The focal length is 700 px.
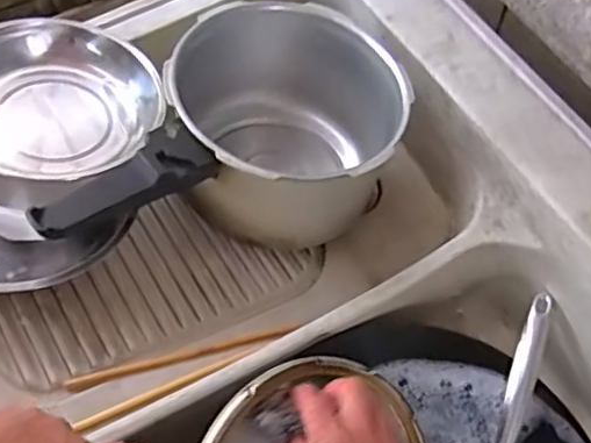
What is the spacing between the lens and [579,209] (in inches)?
22.80

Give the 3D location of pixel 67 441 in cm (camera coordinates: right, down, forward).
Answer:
(-13.5, 13.1, 41.6)

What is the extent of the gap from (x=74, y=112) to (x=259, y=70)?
188mm

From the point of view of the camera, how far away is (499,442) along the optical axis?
0.629 meters

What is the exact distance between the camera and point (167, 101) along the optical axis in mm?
588

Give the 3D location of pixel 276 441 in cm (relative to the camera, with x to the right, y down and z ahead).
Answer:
(-1.4, 16.2, 51.2)

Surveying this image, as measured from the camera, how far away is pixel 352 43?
679mm

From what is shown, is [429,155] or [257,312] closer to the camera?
[257,312]

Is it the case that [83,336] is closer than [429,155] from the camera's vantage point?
Yes

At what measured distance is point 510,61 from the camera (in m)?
0.670

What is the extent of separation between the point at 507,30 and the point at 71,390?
564 millimetres

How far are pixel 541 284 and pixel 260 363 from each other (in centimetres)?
27.3

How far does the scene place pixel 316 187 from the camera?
642mm

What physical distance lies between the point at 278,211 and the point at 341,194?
66 millimetres

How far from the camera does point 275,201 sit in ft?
2.050

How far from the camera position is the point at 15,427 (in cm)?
40.6

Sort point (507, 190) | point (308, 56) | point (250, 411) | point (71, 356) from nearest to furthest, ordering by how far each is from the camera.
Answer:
point (250, 411) < point (71, 356) < point (507, 190) < point (308, 56)

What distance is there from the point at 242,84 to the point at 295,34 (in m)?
0.079

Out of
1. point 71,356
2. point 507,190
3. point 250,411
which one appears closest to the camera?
point 250,411

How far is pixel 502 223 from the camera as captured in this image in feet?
2.113

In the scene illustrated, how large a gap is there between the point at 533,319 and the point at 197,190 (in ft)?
1.069

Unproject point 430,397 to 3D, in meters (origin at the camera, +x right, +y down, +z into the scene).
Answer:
(0.127, 0.166, 0.653)

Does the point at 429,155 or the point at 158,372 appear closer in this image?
the point at 158,372
